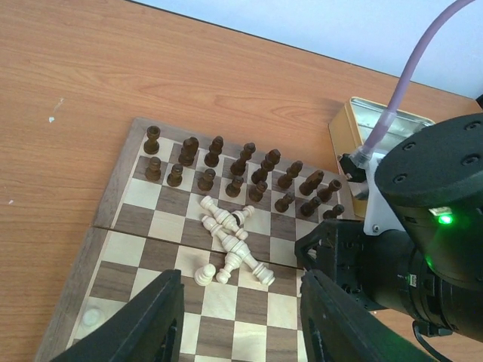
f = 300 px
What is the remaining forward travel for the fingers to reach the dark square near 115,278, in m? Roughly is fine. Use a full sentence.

Ignoring sideways offset, the dark square near 115,278 is ahead of the fingertips along the approach axis by 0.12 m.

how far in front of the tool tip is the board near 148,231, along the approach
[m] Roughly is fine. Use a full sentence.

Looking down the gripper's axis, the fingertips are behind the board near 148,231 by 0.16 m.

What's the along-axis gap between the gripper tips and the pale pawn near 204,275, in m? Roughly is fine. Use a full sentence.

The approach-axis offset between the TCP and the pale pawn near 204,275 is 0.12 m.

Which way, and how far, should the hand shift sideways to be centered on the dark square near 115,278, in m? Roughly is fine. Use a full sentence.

The lateral move that lines the hand up with the dark square near 115,278 is 0.11 m to the left.

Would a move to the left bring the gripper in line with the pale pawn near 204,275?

Yes

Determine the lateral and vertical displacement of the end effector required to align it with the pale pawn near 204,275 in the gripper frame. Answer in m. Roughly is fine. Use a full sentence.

In the gripper's own frame, pointing the fingers straight at the pale pawn near 204,275 calls for a shift of 0.03 m to the left and 0.11 m down.

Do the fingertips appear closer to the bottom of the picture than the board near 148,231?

Yes.

